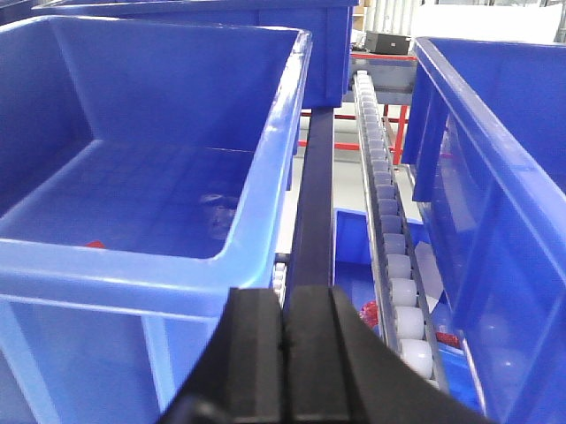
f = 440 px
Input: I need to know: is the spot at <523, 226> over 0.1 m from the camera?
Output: yes
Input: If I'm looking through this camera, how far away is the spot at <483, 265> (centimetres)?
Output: Somewhere near 30.7 cm.
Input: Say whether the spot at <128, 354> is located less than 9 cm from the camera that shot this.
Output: no
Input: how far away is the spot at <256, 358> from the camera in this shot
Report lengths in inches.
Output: The spot at <256, 358> sits about 3.3 in away.
